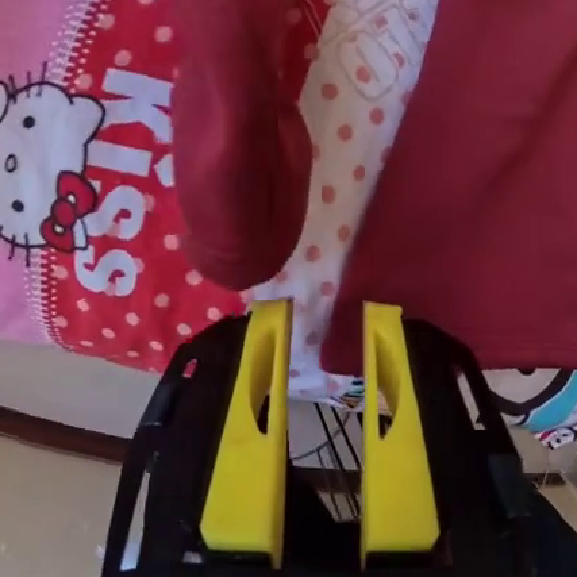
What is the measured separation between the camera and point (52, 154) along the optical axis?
0.156 m

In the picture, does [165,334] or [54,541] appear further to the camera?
[54,541]

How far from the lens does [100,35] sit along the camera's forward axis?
0.474 ft

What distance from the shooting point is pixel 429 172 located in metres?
0.189

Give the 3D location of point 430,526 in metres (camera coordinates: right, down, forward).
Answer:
(0.025, 0.044, 0.058)

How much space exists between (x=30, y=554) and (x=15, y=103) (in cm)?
89.9

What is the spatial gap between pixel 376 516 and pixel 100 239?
16.9cm

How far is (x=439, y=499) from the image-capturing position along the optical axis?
6.3 centimetres

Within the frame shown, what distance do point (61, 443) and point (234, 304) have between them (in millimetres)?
1036

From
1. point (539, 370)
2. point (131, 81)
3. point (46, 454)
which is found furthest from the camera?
point (46, 454)

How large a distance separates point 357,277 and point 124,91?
148 millimetres

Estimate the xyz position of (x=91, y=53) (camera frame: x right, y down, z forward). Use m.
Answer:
(-0.093, -0.109, 0.146)

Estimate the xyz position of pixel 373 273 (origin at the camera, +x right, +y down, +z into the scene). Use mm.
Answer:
(45, -8, 200)

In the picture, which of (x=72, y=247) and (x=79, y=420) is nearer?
(x=72, y=247)

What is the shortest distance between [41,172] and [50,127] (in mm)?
21

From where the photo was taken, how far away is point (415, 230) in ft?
0.648

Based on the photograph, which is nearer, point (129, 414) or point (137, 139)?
point (137, 139)

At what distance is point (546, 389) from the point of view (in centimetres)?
27.2

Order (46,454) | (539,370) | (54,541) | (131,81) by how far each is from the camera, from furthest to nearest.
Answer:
1. (46,454)
2. (54,541)
3. (539,370)
4. (131,81)

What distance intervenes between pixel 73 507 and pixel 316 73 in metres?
1.016

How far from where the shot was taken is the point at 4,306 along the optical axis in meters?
0.187

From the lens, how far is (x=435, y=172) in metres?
0.189

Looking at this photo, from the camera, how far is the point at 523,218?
0.203m
